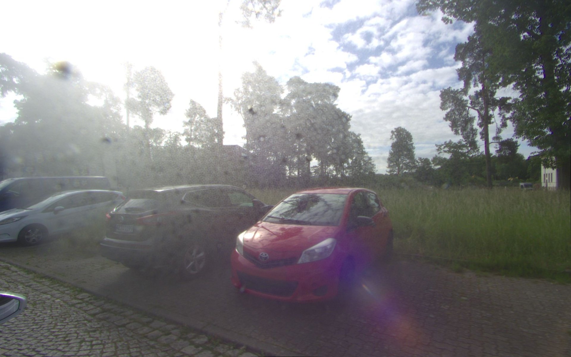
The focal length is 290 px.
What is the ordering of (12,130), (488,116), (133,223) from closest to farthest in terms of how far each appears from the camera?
1. (133,223)
2. (12,130)
3. (488,116)

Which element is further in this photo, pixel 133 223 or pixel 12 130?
pixel 12 130

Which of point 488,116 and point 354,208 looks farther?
point 488,116

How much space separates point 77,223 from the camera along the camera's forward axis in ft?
30.2

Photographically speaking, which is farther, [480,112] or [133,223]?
[480,112]

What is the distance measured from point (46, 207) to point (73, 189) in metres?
1.13

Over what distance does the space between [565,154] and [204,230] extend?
88.5ft

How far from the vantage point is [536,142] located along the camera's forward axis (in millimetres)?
22411

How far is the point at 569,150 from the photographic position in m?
21.8

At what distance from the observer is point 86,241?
7.52 meters

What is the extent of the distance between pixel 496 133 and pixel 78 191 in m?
44.5

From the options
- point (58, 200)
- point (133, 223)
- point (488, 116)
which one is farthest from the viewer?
point (488, 116)

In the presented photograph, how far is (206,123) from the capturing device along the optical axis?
2699 inches

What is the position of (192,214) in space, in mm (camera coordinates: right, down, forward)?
(-1557, 494, 4857)

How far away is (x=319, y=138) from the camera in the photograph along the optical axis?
2138 inches

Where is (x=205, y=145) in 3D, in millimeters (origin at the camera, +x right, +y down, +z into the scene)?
(-19294, -8857, 69715)

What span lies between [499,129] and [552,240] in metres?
39.3

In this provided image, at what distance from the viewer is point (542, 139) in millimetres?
24232

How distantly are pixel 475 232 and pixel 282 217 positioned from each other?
14.7 feet

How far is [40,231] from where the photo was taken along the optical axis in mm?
8403

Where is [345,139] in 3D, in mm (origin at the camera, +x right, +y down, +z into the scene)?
(10385, -7433, 51032)

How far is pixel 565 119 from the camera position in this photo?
1963 centimetres

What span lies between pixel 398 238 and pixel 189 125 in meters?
73.2
